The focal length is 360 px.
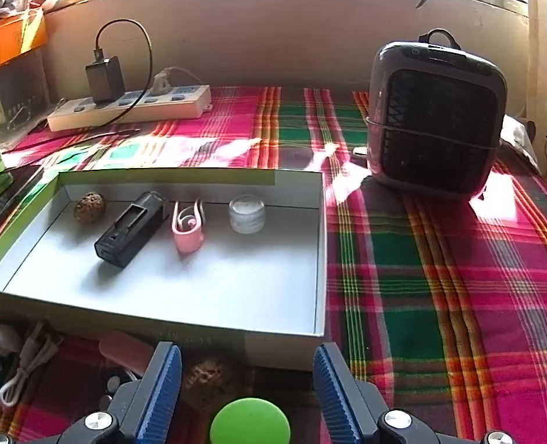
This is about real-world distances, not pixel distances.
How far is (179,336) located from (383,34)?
557 millimetres

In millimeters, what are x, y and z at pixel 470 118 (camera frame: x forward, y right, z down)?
(249, 159, -86)

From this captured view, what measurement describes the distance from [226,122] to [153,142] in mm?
98

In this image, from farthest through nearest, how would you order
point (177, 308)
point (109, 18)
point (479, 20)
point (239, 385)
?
point (109, 18) > point (479, 20) > point (177, 308) > point (239, 385)

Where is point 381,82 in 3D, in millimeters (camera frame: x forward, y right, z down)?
(269, 89, -115)

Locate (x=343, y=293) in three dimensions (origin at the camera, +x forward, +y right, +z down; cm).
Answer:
(22.6, 4.6, 4.5)

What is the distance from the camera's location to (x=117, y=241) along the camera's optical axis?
0.773ft

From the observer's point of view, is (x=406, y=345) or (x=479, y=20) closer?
(x=406, y=345)

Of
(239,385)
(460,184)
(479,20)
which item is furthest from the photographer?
(479,20)

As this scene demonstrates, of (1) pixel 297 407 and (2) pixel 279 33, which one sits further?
(2) pixel 279 33

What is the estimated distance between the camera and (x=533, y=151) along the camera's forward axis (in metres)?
0.385

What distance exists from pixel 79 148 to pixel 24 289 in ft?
0.830

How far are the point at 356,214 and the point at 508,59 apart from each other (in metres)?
0.504

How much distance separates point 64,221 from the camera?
286 mm

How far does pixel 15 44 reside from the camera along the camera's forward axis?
43.1cm

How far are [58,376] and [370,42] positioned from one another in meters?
0.603

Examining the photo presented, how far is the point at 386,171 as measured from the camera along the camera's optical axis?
0.302 meters

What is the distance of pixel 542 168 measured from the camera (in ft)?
1.429

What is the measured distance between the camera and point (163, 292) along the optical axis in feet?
0.738

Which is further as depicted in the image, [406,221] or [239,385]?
[406,221]

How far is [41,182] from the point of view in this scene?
34.9 centimetres

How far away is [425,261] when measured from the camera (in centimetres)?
24.9

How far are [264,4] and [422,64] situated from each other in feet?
1.231
